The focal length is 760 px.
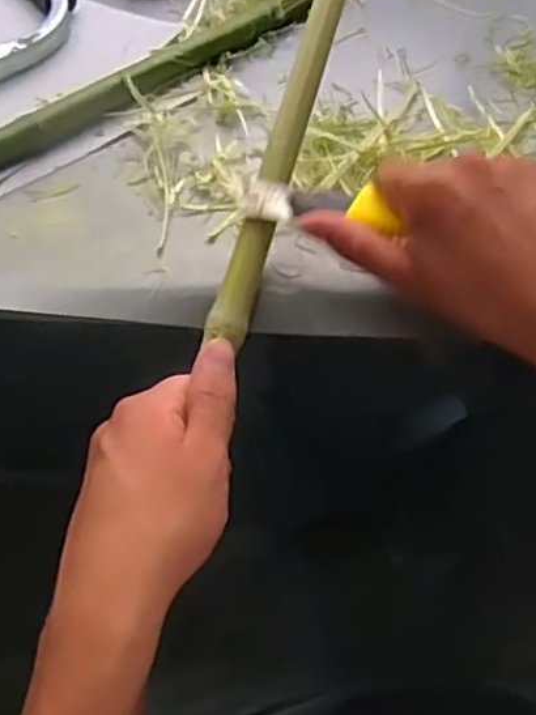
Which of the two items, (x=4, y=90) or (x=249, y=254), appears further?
(x=4, y=90)

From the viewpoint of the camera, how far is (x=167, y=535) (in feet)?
1.072

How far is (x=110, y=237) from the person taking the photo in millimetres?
440

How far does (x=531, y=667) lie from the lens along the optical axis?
536 millimetres

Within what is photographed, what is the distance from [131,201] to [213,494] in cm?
20.3

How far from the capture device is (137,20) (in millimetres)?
588

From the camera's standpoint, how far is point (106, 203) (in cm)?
46.2

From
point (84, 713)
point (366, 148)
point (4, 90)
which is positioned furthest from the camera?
point (4, 90)

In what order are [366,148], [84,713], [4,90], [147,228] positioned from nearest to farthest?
[84,713] < [147,228] < [366,148] < [4,90]

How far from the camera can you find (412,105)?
540 millimetres

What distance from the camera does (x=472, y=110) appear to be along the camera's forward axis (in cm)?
53.1

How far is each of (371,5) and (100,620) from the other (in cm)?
53.0

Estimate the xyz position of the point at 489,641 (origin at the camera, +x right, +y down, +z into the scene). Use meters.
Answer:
(0.167, 0.213, 0.566)

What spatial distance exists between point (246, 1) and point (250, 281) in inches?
12.37

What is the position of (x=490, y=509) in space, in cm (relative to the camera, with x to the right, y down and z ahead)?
(20.4, 13.8, 68.7)

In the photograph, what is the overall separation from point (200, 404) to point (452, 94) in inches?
12.87

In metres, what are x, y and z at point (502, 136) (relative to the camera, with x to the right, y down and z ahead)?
(0.161, -0.152, 0.507)

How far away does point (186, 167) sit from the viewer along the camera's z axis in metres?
0.490

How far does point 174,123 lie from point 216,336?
0.639ft

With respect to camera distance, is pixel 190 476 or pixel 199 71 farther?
pixel 199 71

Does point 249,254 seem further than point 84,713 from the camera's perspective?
Yes

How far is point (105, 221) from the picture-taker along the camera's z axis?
451mm

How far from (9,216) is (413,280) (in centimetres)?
24.1
